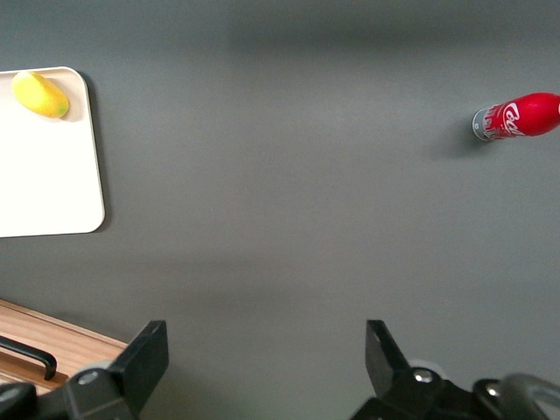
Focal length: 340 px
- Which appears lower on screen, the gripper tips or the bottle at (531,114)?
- The gripper tips.
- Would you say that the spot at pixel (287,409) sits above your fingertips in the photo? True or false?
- False.
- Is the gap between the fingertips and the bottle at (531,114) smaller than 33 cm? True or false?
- False.
